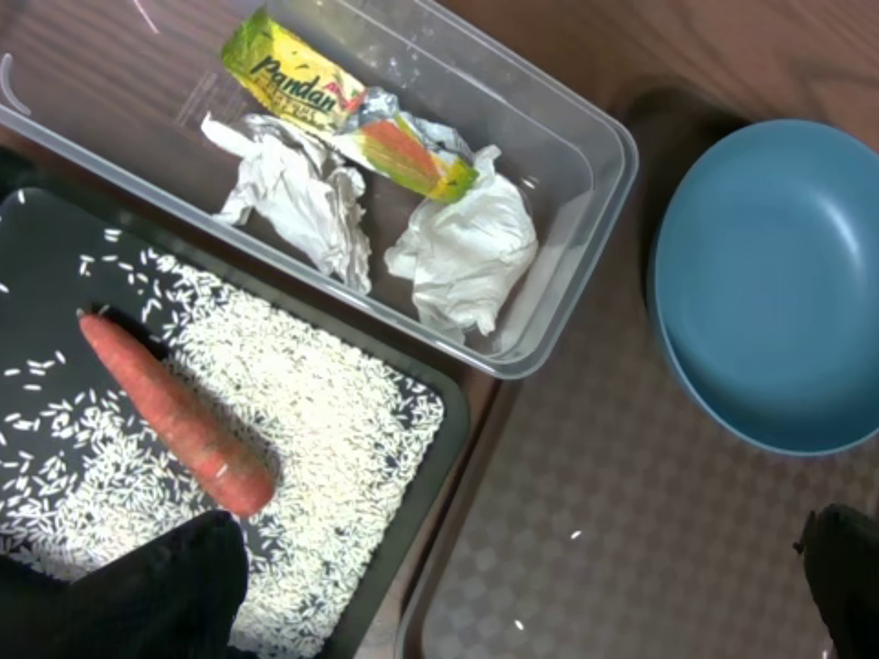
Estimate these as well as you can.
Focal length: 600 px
How much does the wrist need to advance for the fingertips to be even with the white paper at (299, 185)? Answer in cm. Tell me briefly.
Looks like 22.5 cm.
What is the remaining forward travel for the fingers to reach the carrot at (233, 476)? Answer in cm. Tell me briefly.
Roughly 16.0 cm ahead of the tips.
How far should the hand move laterally to line up with the carrot? Answer in cm. Tell me briefly.
14.2 cm left or so.
